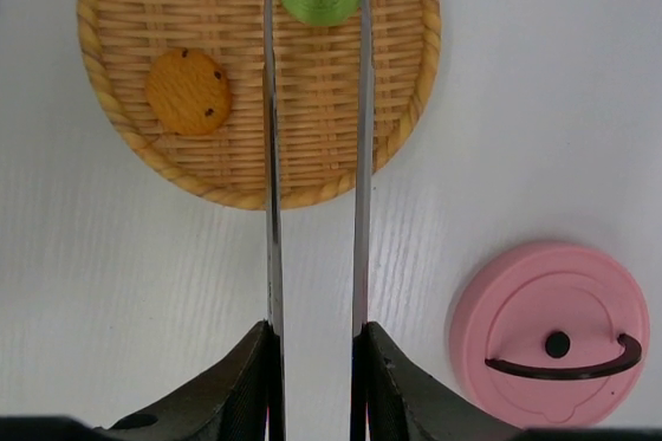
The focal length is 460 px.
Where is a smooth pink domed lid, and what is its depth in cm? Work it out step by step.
Pixel: (550, 330)
Endpoints: (450, 334), (648, 334)
Size in the image = 648 − 450 = 198 px
Physical size ≈ 12.2 cm
Distance = focal length × physical size ÷ size in the image = 460 × 12.2 ÷ 198 = 28.3 cm
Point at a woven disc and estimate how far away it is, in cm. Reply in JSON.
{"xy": [132, 19], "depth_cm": 22.4}
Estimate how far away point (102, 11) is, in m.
0.219
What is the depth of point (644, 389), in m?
0.308
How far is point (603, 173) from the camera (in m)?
0.281
